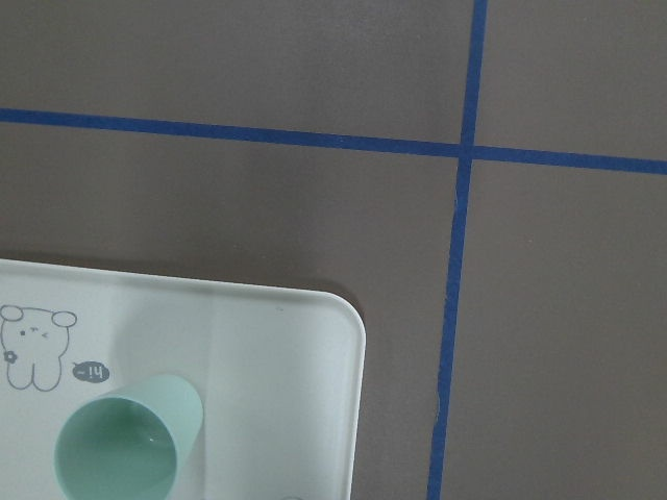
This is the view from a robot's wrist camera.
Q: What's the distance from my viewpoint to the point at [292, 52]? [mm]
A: It's about 357 mm away.
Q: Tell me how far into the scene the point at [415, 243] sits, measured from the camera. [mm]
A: That's 359 mm.
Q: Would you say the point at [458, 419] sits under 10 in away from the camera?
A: No
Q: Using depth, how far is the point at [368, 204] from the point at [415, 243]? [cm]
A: Somewhere around 4.5 cm.
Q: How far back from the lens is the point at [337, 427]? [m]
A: Around 0.361 m.
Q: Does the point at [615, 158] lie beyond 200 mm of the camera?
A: Yes
